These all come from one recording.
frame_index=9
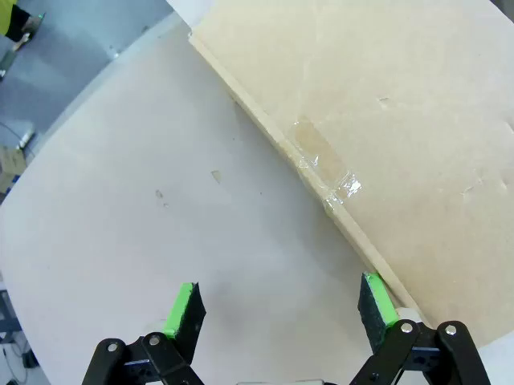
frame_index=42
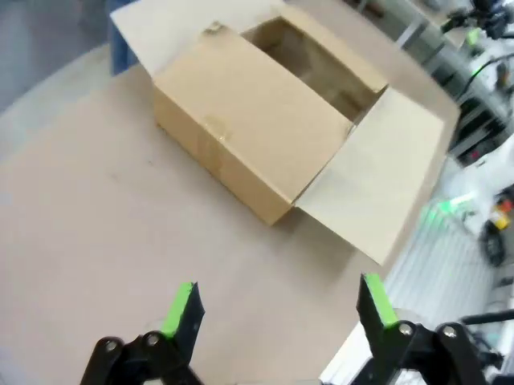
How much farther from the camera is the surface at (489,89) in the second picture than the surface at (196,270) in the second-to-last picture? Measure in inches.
37.7 inches

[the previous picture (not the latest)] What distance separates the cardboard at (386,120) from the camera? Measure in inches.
4.5 inches

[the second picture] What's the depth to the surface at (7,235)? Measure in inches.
12.8 inches

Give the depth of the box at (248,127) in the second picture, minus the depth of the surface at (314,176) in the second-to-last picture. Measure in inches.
8.3 inches

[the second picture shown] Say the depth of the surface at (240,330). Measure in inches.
14.8 inches

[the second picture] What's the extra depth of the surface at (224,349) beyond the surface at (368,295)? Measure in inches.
9.5 inches

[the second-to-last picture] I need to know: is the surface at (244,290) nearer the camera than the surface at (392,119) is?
no

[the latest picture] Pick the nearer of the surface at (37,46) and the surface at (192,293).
the surface at (192,293)

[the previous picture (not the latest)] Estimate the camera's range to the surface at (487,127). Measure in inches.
3.5 inches

